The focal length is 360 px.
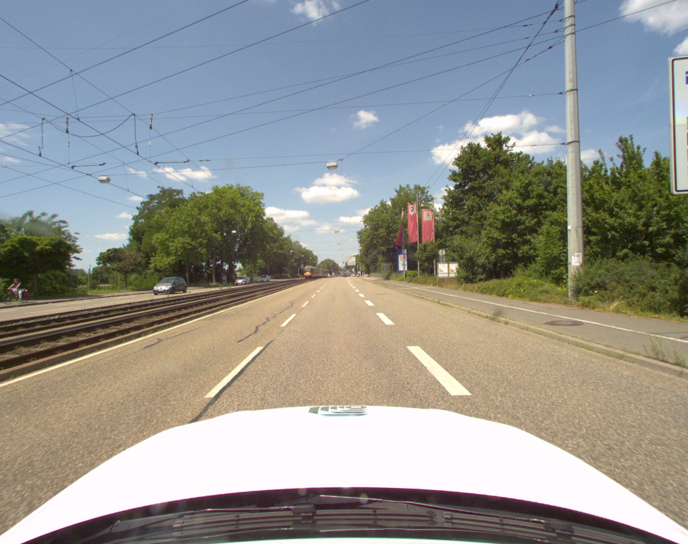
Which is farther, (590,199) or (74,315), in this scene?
(590,199)

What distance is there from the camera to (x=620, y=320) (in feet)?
29.7

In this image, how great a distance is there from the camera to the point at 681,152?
807 centimetres

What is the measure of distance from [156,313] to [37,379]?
32.4 ft

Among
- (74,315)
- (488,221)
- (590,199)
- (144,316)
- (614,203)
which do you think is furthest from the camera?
(488,221)

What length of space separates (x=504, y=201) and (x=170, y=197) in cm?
5484

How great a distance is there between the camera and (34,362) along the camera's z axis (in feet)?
18.6

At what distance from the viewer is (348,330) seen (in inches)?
359

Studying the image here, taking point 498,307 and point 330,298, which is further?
point 330,298

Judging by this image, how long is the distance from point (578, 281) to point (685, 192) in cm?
376

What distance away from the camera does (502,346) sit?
23.3ft

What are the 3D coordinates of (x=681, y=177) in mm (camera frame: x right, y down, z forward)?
(7418, -2059, 8073)

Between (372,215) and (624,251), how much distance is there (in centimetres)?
4154

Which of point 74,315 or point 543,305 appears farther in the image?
point 74,315

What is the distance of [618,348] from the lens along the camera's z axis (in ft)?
20.9

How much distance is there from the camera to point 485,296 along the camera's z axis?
17.8 m

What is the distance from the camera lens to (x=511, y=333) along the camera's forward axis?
338 inches

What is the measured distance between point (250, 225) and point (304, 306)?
52.9 m

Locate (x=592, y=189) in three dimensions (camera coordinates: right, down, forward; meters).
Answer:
(11.63, -3.81, 17.10)

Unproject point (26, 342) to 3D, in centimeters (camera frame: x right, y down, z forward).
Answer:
(-763, 167, 827)

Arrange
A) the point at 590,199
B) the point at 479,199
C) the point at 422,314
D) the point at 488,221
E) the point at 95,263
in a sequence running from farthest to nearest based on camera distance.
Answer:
the point at 95,263 > the point at 479,199 > the point at 488,221 > the point at 590,199 > the point at 422,314

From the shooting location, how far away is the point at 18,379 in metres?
5.03

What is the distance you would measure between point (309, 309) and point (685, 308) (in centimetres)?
1151
